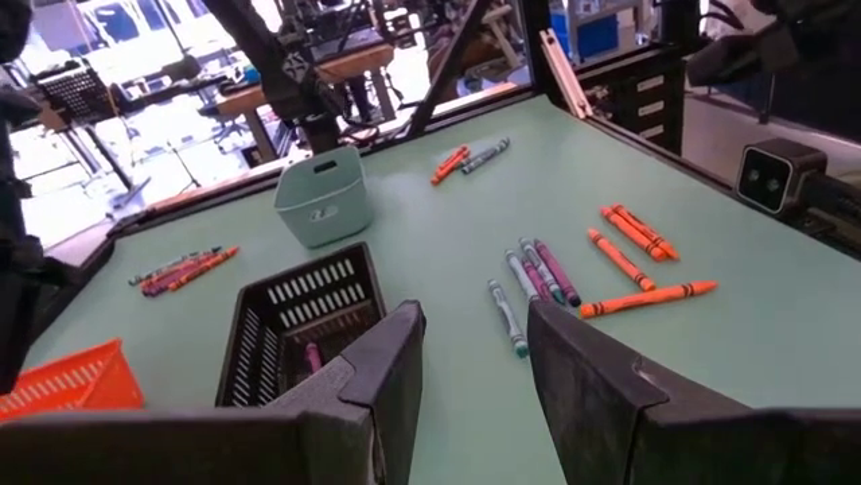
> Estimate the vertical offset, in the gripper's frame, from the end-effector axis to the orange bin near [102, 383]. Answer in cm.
The gripper should go 13.8 centimetres down.
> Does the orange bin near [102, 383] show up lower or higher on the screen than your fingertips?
The orange bin near [102, 383] is lower in the photo.
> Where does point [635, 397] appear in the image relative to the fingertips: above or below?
Point [635, 397] appears below the fingertips in the image.
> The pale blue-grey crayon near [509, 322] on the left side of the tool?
no
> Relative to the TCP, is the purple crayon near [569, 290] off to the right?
yes
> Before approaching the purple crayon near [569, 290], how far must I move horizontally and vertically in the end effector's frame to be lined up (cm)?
It's 8.9 centimetres right and 8.4 centimetres down.
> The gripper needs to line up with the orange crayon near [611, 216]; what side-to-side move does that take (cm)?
Around 14.5 centimetres right.
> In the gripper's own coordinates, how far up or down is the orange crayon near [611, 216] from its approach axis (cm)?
Shift 5.0 centimetres down.
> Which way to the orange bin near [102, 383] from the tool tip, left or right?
Easy: left.
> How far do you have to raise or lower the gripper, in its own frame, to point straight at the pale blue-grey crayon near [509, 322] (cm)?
The gripper should go 10.2 centimetres down.
